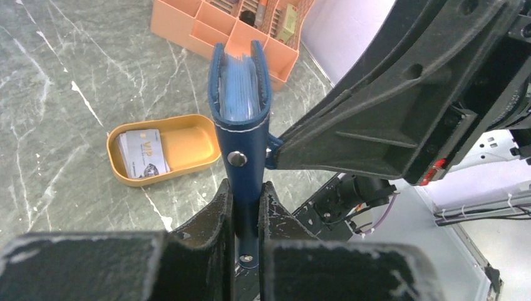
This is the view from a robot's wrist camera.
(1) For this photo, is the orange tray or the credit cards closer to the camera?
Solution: the credit cards
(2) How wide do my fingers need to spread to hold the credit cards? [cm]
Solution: 6.3 centimeters
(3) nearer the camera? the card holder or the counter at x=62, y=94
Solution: the card holder
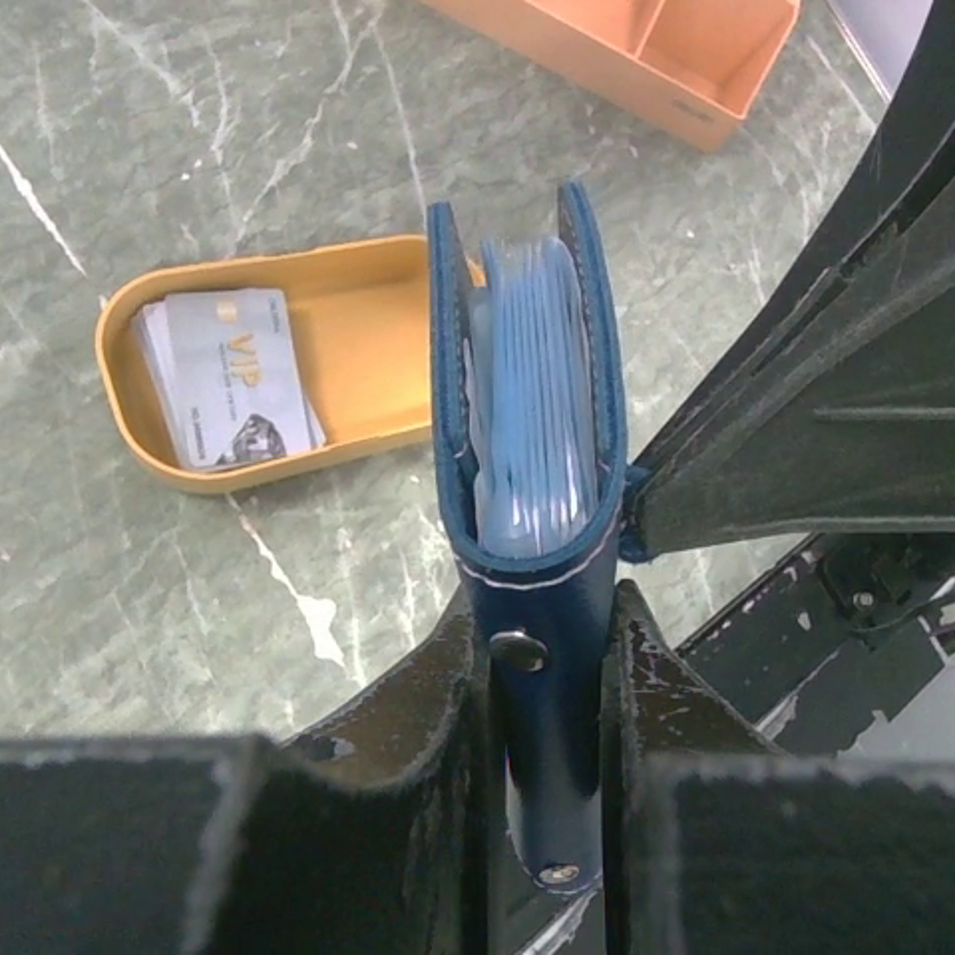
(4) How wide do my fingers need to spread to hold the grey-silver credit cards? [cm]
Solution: 6.2 centimeters
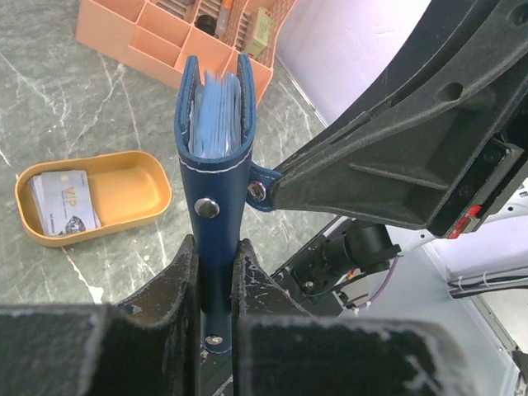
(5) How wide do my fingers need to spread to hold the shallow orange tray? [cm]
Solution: 10.8 centimeters
